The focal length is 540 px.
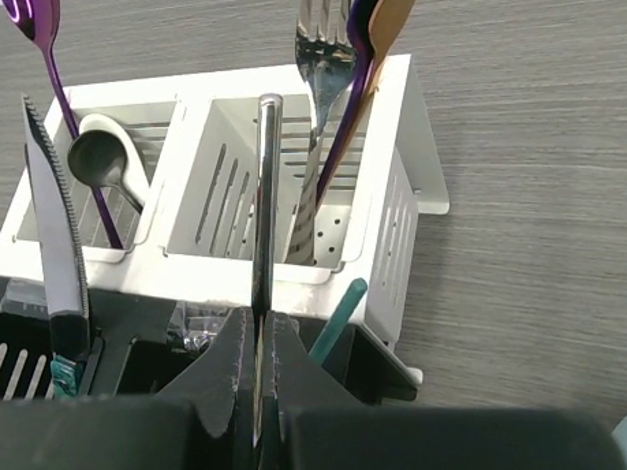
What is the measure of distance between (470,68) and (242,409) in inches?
12.83

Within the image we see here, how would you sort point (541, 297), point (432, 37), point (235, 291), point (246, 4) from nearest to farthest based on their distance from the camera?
1. point (235, 291)
2. point (541, 297)
3. point (432, 37)
4. point (246, 4)

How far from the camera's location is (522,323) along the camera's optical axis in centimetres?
28.1

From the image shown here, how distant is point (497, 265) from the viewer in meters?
0.30

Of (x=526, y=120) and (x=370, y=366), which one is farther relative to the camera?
(x=526, y=120)

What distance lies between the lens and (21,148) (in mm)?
486

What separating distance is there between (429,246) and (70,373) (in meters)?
0.20

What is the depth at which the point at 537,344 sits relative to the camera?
0.900 feet

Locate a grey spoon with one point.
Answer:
(105, 155)

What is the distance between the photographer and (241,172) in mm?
264

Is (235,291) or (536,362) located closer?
(235,291)

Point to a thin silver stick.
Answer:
(265, 196)

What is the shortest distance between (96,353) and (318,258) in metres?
0.14

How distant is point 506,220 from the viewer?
1.007ft

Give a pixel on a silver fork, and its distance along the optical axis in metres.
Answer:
(328, 68), 0.204 metres

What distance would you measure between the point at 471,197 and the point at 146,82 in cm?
19.0

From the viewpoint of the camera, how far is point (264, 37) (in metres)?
0.43

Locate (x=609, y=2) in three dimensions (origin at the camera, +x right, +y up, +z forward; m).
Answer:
(0.178, 0.140, 0.343)

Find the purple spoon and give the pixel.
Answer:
(30, 4)

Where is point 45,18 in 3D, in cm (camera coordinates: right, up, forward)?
(-12.9, 10.5, 25.3)

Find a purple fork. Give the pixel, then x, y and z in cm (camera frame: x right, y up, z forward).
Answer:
(364, 51), at (1.8, 6.5, 19.5)

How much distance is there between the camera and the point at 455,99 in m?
0.35

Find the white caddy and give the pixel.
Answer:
(387, 228)
